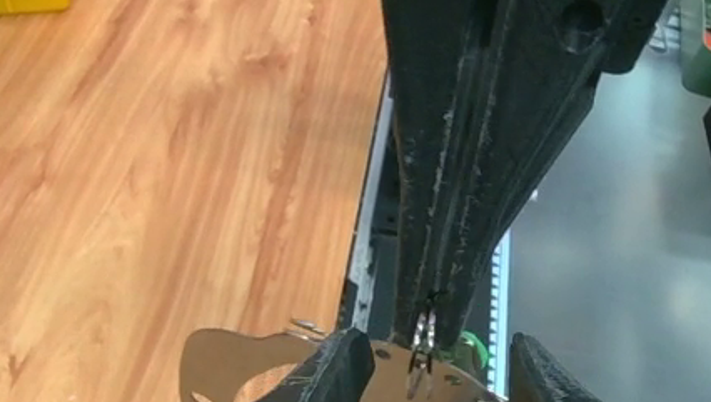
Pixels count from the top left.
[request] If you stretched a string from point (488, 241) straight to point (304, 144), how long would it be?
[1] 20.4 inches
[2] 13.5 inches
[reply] 1
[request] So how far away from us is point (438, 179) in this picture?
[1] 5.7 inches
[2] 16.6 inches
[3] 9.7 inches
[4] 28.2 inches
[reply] 1
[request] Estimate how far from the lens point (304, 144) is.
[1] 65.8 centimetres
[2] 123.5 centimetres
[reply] 1
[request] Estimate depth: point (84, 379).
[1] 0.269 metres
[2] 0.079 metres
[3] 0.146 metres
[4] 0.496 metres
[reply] 4
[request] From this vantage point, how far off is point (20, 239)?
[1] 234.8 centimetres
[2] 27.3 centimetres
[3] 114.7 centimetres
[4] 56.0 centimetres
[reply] 4
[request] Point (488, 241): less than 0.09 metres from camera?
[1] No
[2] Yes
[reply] 1
